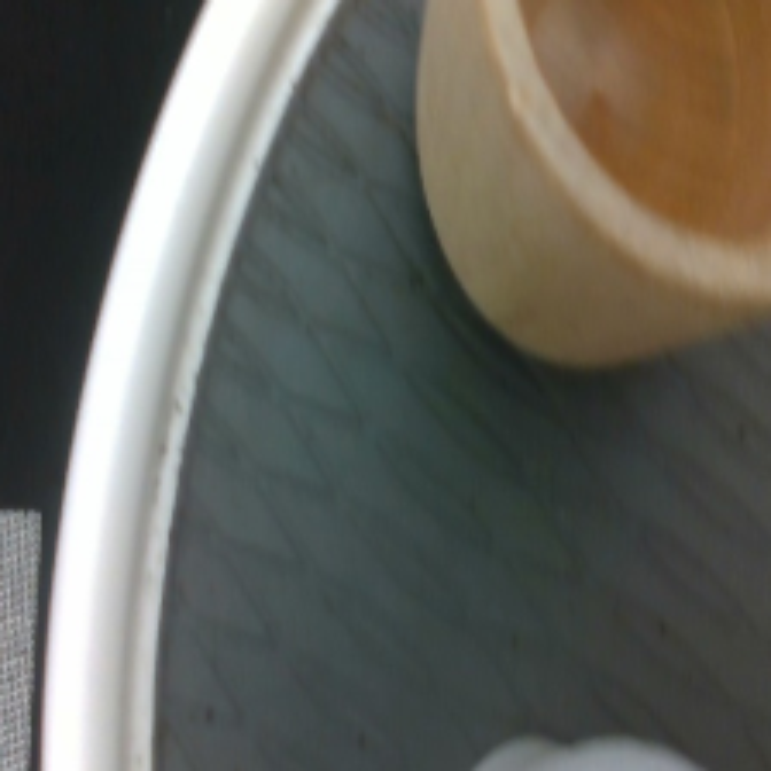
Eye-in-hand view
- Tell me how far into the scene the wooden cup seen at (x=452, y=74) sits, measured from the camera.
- 10.9 centimeters
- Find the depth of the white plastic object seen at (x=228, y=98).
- 14.5 centimeters
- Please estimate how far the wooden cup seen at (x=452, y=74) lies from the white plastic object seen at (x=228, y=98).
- 5.1 centimeters
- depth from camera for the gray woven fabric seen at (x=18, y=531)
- 31.8 centimeters
